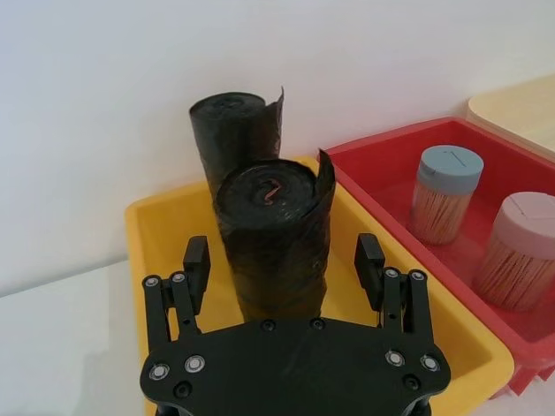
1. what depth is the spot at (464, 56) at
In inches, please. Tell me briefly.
Relative to the camera, the spot at (464, 56) sits at a depth of 14.9in.
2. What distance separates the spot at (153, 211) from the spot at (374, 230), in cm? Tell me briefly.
As the crow flies, the spot at (153, 211) to the spot at (374, 230) is 19.1cm.
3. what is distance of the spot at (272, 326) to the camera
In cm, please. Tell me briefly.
The camera sees the spot at (272, 326) at a depth of 11.2cm.
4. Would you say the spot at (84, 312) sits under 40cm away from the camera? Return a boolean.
True
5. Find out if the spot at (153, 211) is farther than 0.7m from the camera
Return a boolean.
False
